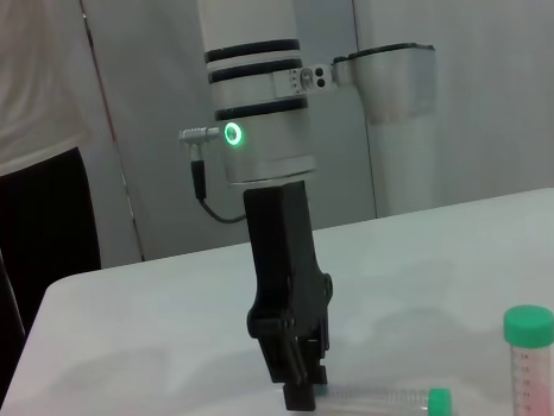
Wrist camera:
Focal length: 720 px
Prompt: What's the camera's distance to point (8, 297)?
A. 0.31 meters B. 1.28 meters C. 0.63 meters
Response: B

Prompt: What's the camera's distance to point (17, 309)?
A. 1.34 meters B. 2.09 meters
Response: A

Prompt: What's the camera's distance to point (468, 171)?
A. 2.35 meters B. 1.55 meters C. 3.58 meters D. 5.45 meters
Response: B

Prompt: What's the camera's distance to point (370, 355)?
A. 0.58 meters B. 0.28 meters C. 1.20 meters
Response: A

